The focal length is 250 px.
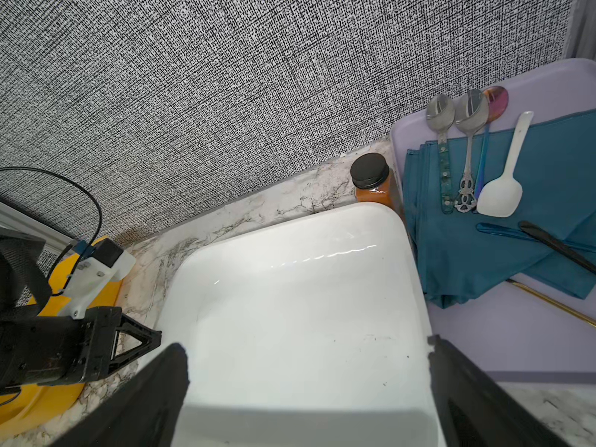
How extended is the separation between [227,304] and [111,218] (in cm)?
53.9

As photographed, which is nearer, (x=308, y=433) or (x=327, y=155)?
(x=308, y=433)

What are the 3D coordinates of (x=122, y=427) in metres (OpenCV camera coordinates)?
(-0.045, 0.049, 0.068)

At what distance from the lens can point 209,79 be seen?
44.5 centimetres

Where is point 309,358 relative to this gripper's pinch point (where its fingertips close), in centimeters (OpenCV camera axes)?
(1.1, 10.4, 21.0)

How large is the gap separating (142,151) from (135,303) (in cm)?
31.1

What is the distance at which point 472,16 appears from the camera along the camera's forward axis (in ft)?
1.176

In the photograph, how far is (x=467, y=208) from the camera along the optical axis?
304 millimetres

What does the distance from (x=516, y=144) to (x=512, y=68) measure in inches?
7.56

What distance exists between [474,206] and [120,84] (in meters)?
0.604

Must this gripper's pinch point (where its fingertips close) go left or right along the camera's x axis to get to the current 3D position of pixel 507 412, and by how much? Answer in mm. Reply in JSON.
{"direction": "right", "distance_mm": 48}

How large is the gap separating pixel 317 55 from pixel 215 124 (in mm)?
231

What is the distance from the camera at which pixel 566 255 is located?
0.759 feet

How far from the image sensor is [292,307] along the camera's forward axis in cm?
34.9

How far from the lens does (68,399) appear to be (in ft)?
1.549

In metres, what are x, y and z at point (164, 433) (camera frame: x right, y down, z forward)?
(-0.044, 0.065, 0.086)

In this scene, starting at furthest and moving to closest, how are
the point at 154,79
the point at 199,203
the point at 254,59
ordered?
the point at 199,203 → the point at 154,79 → the point at 254,59

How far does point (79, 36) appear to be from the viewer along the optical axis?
0.405 m

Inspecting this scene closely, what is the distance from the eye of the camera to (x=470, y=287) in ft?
0.780

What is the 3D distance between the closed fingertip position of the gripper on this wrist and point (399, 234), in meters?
0.200

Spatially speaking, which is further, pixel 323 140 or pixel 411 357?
pixel 323 140

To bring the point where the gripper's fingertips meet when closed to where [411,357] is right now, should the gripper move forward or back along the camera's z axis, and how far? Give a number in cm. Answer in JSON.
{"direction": "forward", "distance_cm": 15.9}

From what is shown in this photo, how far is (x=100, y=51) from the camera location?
42.0 centimetres

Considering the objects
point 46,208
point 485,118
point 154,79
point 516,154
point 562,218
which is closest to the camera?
point 562,218

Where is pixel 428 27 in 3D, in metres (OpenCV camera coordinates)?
(0.202, -0.283, 0.371)

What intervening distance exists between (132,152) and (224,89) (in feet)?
0.878

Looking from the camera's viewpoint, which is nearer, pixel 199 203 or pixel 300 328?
pixel 300 328
